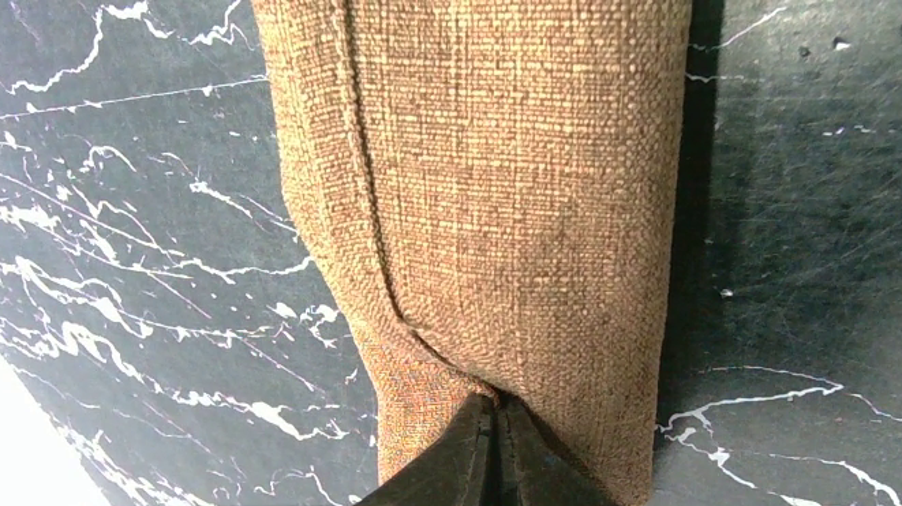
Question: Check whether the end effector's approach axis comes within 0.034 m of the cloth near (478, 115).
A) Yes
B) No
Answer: B

